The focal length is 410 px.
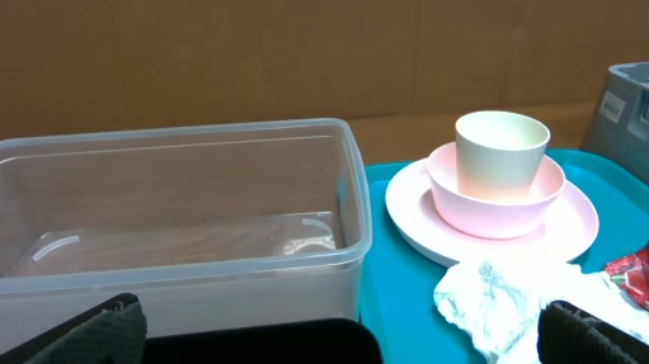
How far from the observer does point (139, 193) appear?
39.2cm

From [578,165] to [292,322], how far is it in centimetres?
38.3

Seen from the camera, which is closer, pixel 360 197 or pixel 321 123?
pixel 360 197

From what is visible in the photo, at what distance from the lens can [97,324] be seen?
3.15 inches

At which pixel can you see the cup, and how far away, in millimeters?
(503, 151), 316 millimeters

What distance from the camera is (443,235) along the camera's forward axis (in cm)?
35.0

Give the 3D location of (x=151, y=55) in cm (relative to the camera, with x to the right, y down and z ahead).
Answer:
(-23.3, -17.2, 56.2)

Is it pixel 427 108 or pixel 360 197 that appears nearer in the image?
pixel 360 197

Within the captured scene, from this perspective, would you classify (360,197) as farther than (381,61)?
No

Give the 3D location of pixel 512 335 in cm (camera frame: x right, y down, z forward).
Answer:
(11.6, 9.5, 25.0)

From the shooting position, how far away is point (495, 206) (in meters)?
0.324

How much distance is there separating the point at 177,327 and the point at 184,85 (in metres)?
0.421

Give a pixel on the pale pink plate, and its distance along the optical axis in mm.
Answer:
(405, 214), 372 mm

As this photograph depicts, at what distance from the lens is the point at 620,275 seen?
11.86 inches

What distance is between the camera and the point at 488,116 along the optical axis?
0.365 m

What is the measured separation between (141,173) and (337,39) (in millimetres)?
317

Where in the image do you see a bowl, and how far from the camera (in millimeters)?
(493, 206), 325 millimeters

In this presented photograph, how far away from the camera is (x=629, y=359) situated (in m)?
0.066

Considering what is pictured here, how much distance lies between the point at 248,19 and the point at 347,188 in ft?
1.101

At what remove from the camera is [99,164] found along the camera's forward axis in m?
0.376

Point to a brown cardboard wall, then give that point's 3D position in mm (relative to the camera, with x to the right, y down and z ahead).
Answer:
(253, 31), at (-95, -202, 551)
